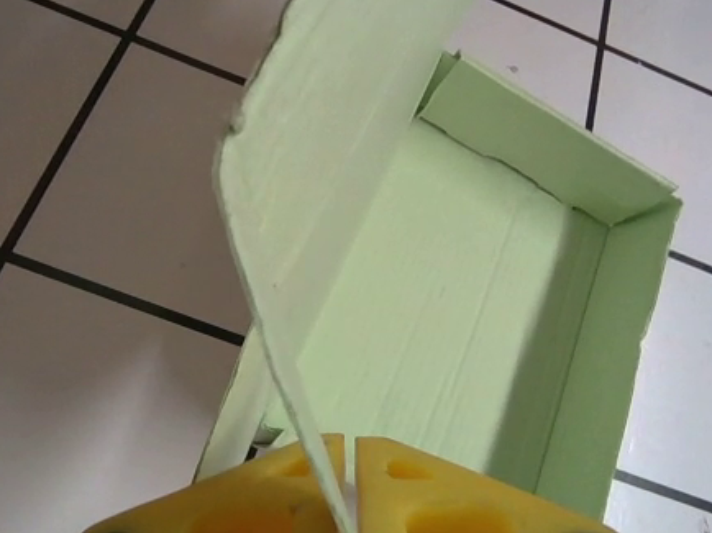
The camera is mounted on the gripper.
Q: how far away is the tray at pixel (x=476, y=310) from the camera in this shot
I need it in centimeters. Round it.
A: 25 centimeters or so.
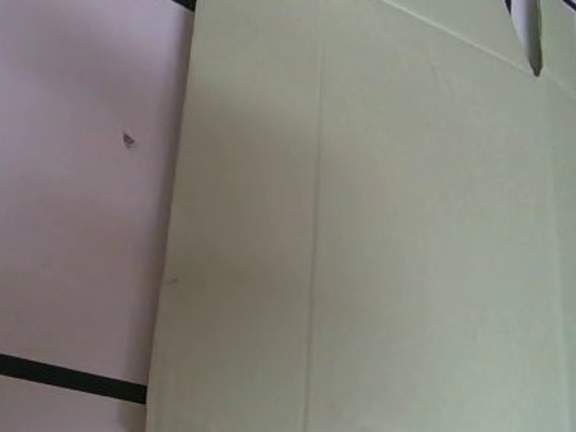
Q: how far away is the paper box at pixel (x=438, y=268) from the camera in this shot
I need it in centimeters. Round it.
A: 19 centimeters or so.
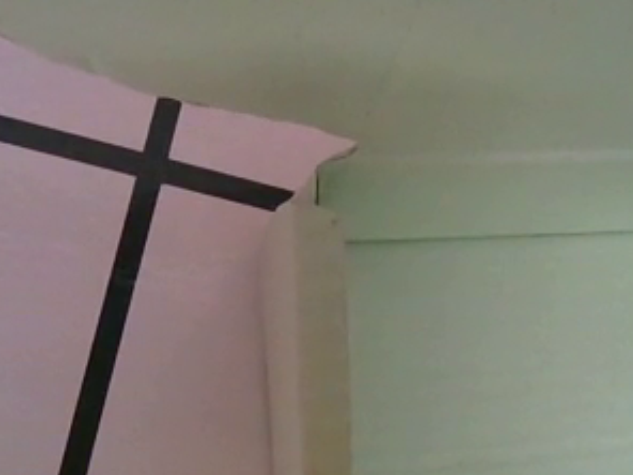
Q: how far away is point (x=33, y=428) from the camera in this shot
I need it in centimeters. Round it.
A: 12 centimeters or so.
